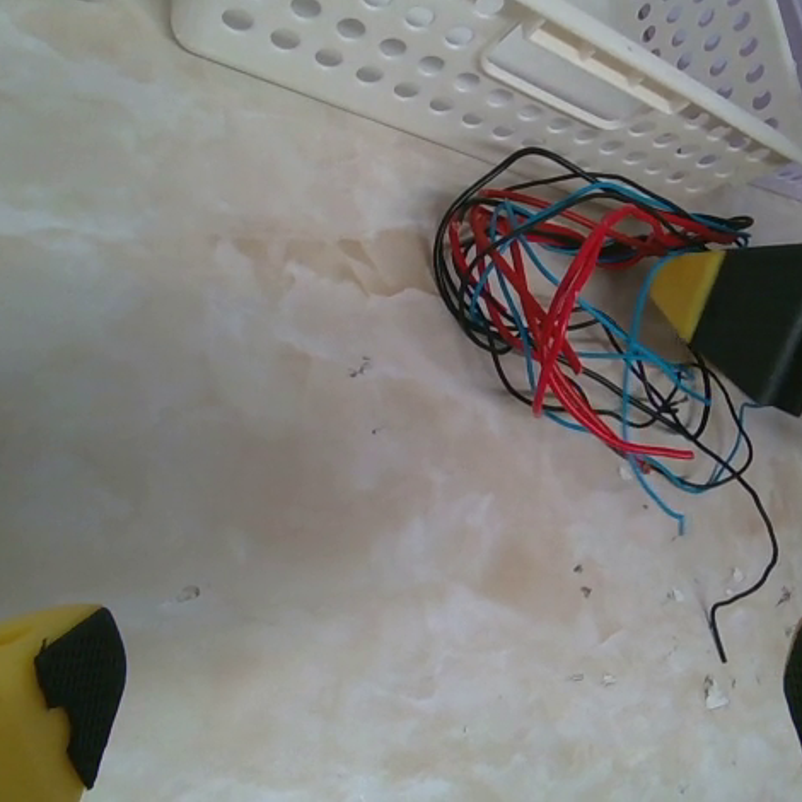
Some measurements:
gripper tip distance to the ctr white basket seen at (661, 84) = 20.1 cm
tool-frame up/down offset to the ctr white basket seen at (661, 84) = 6.8 cm up
